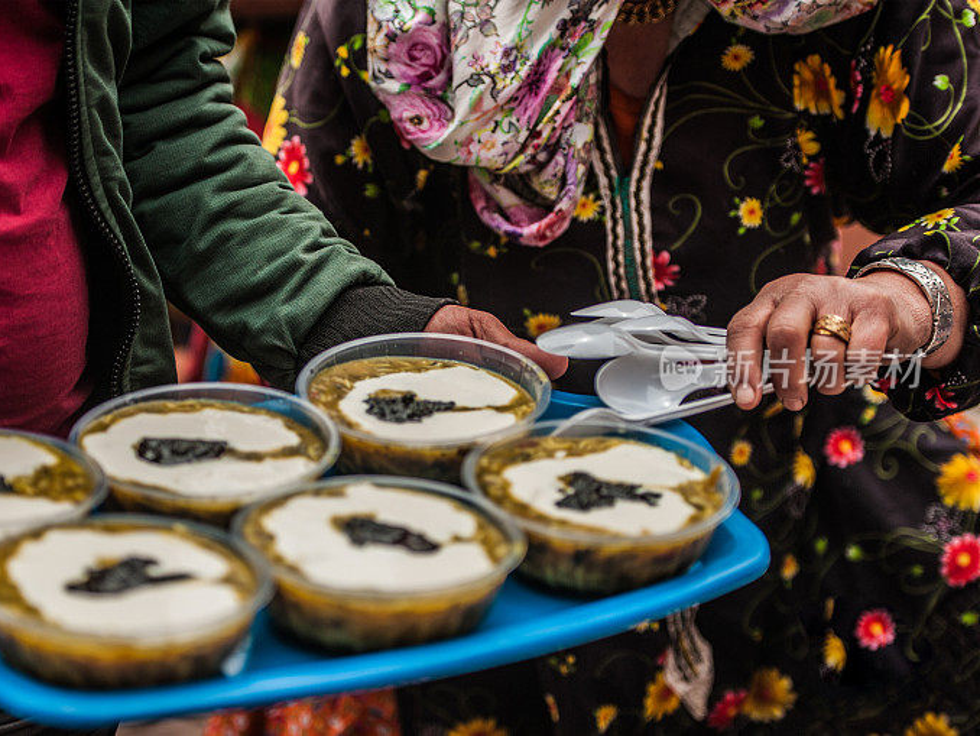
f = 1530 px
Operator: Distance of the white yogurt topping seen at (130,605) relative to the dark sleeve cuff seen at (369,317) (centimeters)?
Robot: ~26.6 cm
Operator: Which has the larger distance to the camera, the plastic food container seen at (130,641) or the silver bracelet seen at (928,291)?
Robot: The silver bracelet lies farther out.
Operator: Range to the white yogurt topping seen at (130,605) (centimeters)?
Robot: Depth: 60.0 cm.
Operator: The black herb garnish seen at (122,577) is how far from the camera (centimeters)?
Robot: Roughly 61.2 cm.
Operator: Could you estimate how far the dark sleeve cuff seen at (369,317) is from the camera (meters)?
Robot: About 0.820 m.
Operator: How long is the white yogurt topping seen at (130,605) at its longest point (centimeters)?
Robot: around 9.4 cm
